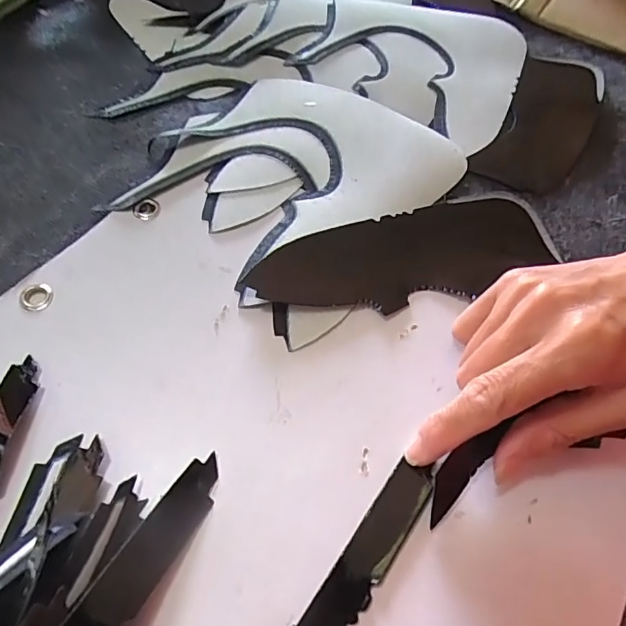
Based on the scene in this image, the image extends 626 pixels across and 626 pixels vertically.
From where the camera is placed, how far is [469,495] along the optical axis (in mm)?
215

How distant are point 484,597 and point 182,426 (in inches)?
5.68

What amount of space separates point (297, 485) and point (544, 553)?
108mm

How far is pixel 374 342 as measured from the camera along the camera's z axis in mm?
253

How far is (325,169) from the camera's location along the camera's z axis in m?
0.314

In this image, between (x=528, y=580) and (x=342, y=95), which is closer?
(x=528, y=580)

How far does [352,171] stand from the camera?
0.310 m

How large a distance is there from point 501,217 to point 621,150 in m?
0.134

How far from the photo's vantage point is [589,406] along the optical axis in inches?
7.84

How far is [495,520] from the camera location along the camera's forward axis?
21.1 cm

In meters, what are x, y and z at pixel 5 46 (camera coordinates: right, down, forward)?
(-0.251, -0.217, 0.397)

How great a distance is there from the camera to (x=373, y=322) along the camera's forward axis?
0.259 metres

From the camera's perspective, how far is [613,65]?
41.2 cm

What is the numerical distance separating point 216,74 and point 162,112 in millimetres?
55

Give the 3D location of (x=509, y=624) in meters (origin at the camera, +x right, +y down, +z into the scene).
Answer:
(0.076, 0.120, 0.188)

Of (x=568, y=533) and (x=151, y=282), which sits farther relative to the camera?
(x=151, y=282)

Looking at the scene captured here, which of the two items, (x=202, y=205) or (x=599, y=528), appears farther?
(x=202, y=205)

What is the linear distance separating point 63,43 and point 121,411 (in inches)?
13.51

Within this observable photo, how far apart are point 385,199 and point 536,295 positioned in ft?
0.409

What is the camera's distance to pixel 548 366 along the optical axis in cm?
18.7

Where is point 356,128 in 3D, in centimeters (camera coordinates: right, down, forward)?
(2.9, -12.4, 32.8)

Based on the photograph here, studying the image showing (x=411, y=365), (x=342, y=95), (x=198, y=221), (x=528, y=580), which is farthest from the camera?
(x=342, y=95)

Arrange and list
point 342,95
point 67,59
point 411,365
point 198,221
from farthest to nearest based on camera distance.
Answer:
point 67,59, point 342,95, point 198,221, point 411,365
